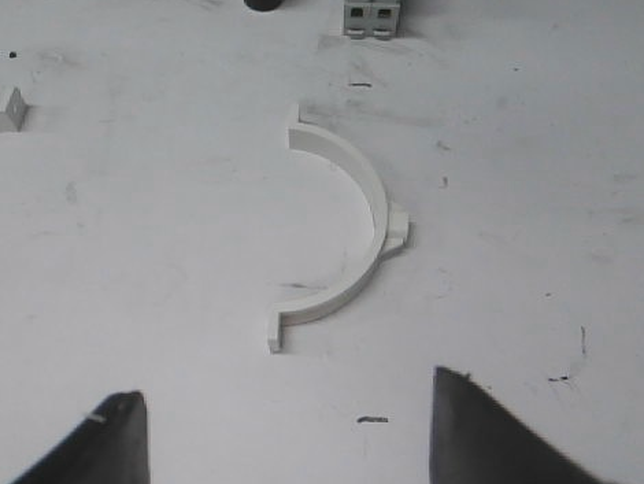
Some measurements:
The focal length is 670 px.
The spot at 270,3 is at a depth of 18.3 inches.
Comparing the spot at 574,181 with the spot at 443,6, the nearer to the camera is the spot at 574,181.
Comparing the spot at 569,401 and the spot at 398,147, the more distant object is the spot at 398,147.
From the camera's viewpoint, the farther of the spot at 28,285 and the spot at 11,41 is the spot at 11,41.
